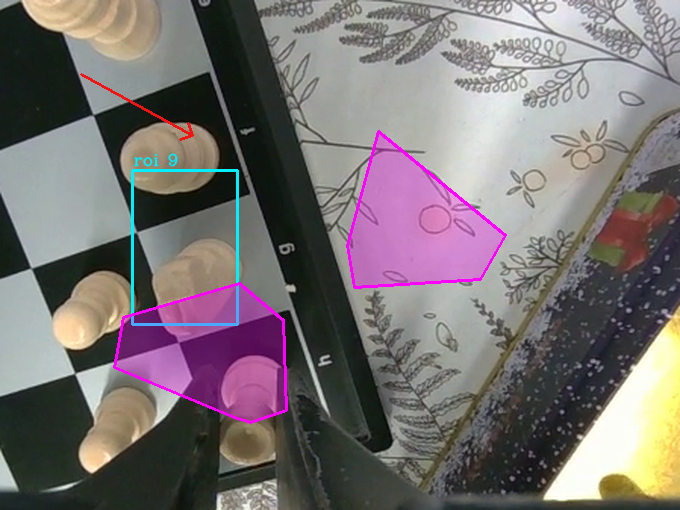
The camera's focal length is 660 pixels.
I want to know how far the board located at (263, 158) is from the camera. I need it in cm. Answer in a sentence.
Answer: It's about 16.5 cm away.
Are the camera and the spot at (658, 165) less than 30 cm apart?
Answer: Yes
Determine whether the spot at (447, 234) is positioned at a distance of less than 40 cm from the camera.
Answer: Yes
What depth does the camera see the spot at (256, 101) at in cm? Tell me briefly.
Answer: Looks like 16.3 cm.
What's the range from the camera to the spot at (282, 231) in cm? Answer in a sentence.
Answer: Its depth is about 16.8 cm.
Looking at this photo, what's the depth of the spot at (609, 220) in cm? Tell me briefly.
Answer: Roughly 17.6 cm.
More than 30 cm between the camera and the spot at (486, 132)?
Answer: No
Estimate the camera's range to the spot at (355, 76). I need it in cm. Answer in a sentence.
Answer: It's about 17.9 cm away.
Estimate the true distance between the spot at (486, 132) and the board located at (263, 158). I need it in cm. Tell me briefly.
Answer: 6.1 cm or so.
